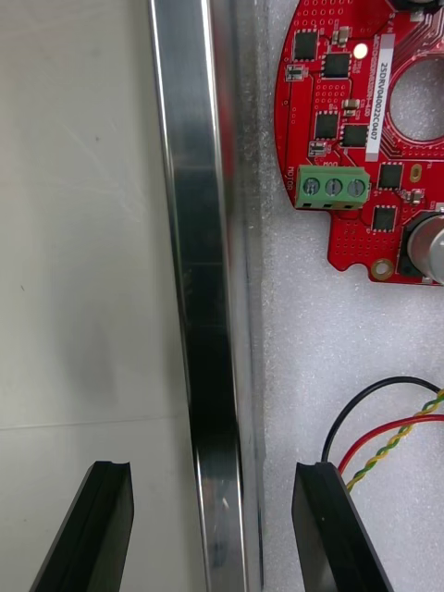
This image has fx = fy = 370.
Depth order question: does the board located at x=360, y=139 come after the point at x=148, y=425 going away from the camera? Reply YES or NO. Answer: NO
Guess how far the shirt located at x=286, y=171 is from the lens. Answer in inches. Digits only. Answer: Not in this picture
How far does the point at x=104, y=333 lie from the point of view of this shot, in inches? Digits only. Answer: 4.4
